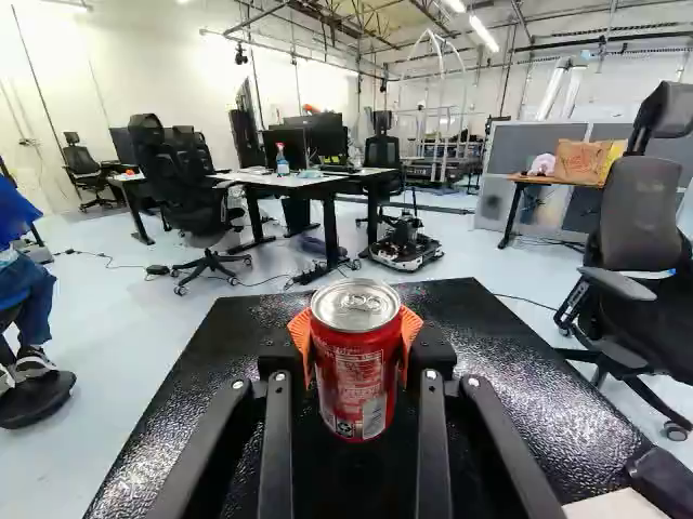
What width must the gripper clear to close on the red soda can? 0.05 metres
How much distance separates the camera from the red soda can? 0.15 metres
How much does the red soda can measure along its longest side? 0.11 metres
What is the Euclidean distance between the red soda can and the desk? 1.84 metres
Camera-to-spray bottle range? 1.99 metres
